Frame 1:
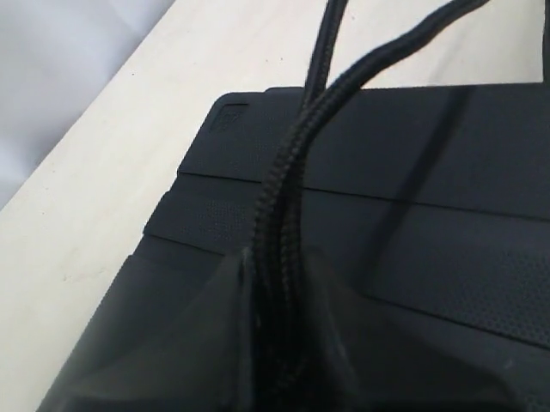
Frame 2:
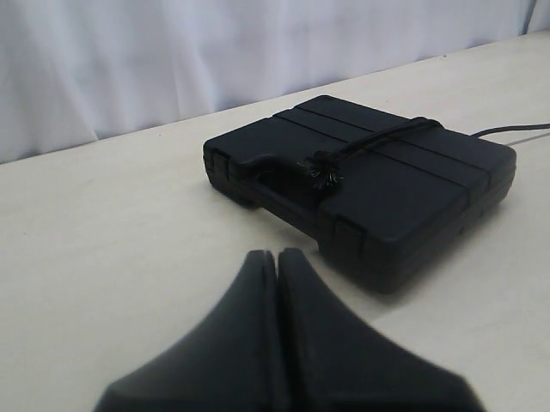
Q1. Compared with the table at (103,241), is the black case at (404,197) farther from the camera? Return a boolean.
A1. False

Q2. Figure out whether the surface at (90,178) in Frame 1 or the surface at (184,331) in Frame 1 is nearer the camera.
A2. surface at (184,331) in Frame 1

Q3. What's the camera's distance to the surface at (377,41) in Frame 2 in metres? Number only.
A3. 0.791

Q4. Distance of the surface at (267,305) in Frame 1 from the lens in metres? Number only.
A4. 0.084

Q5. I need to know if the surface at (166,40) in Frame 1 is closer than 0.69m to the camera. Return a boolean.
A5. True

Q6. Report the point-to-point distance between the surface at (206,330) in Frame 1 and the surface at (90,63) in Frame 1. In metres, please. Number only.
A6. 0.435

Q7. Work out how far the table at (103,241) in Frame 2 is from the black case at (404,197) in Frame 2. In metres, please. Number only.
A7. 0.299

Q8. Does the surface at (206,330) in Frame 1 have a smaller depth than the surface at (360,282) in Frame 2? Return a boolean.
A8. True

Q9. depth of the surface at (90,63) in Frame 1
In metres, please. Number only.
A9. 0.440

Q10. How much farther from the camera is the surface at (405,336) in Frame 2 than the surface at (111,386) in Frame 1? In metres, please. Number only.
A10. 0.261

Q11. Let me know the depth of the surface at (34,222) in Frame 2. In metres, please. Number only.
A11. 0.475

